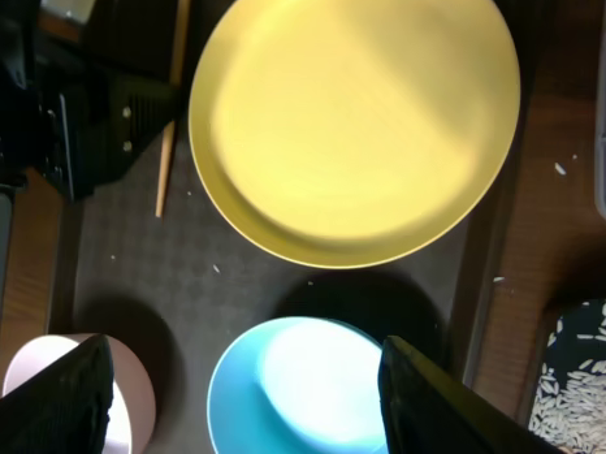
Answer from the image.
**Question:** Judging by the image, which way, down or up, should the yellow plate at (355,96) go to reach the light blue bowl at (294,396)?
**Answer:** down

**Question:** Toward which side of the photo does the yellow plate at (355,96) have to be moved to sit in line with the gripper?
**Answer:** left

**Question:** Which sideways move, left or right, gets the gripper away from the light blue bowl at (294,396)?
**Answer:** left

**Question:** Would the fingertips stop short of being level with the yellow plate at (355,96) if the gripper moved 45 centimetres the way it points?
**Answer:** Nope

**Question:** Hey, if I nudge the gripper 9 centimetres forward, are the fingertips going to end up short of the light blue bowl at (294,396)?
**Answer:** Yep

